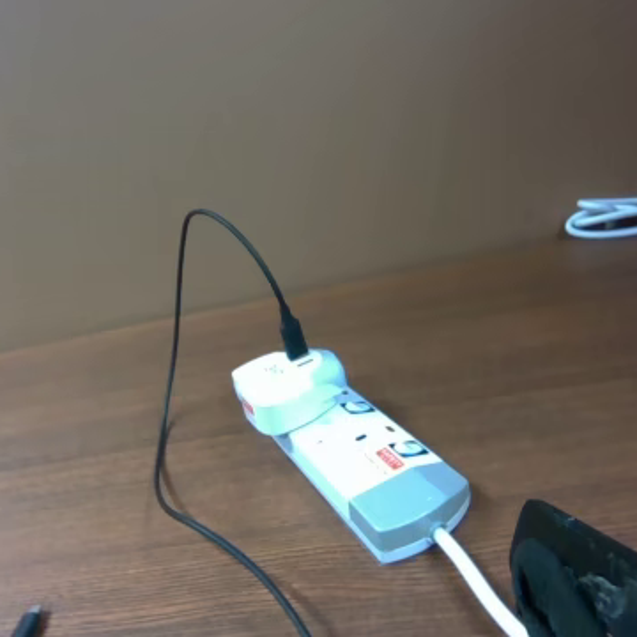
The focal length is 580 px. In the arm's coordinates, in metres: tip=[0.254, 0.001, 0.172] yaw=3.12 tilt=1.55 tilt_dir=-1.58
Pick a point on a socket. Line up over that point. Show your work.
Socket: pixel (367, 464)
Where the gripper would land: below the image
Error right in the image ~ 0.039 m
Error up in the image ~ 0.194 m
Image right, in the arm's axes = (cos(yaw), sin(yaw)) = (cos(3.12), sin(3.12)) = (-1.000, 0.022)
Image up, in the arm's axes = (-sin(yaw), cos(yaw)) = (-0.022, -1.000)
Move = error right * image right + error up * image up = 0.039 * (-1.000, 0.022) + 0.194 * (-0.022, -1.000) = (-0.043, -0.193) m
Goal = tip + move = (0.254, 0.001) + (-0.043, -0.193) = (0.211, -0.192) m
Length of the move = sqrt((-0.043)**2 + (-0.193)**2) = 0.198 m
Lined up before the move (within 0.02 m)? 0.198 >= 0.02, so no
